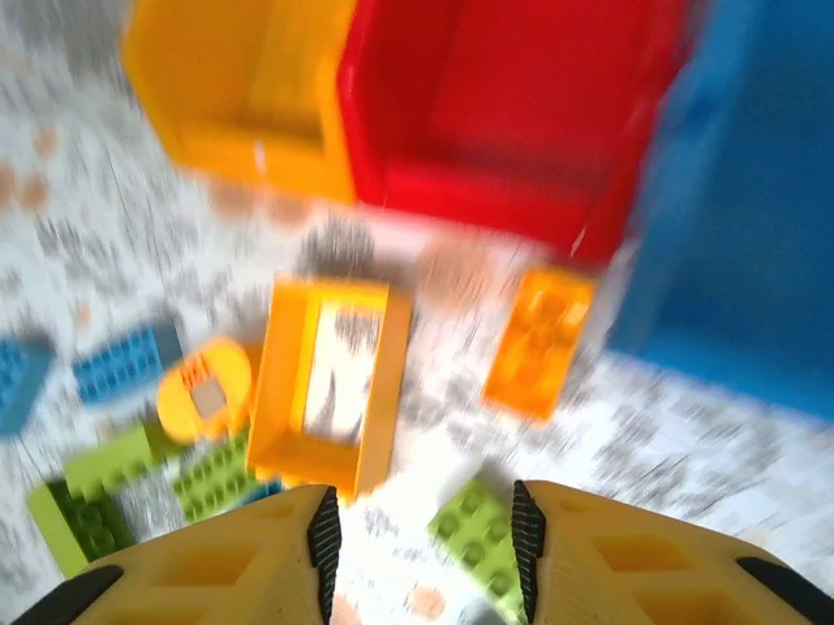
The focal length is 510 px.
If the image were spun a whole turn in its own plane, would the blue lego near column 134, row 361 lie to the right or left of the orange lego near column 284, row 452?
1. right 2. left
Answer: 2
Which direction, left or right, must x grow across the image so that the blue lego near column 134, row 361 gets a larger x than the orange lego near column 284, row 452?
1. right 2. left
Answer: 2
